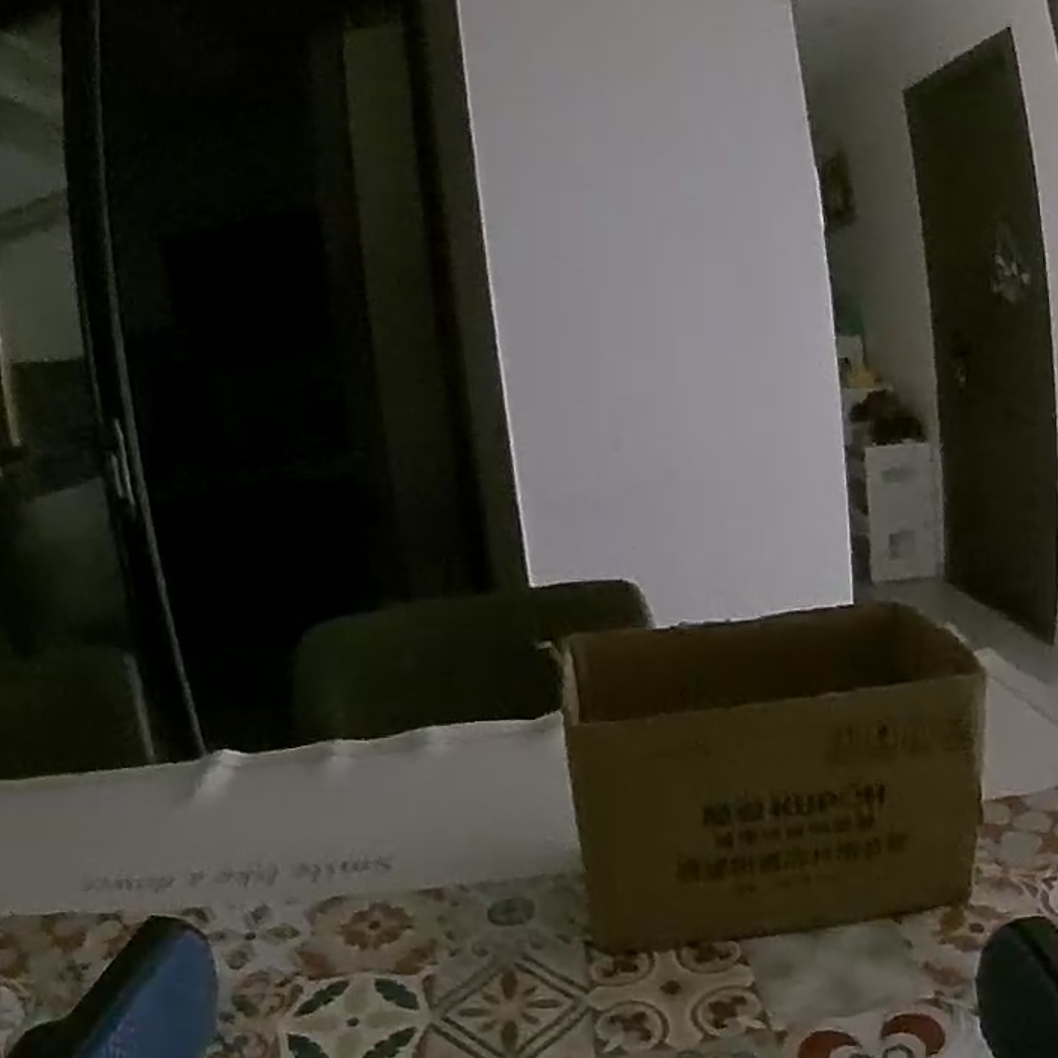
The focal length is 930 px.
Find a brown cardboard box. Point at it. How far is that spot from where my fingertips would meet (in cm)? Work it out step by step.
Where the fingertips would meet: at (595, 902), depth ≈ 13.1 cm
Brown cardboard box: at (770, 776), depth ≈ 47.6 cm
Ahead = object depth − fingertip depth = 47.6 − 13.1 = 34.5 cm
Right of the fingertips ≈ 9.1 cm
Down from the fingertips ≈ 2.5 cm
Distance = √(ahead² + right² + down²) = √(34.5² + 9.1² + 2.5²) = 35.8 cm
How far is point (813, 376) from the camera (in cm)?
154.7
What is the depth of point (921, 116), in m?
2.996
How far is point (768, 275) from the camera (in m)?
1.485
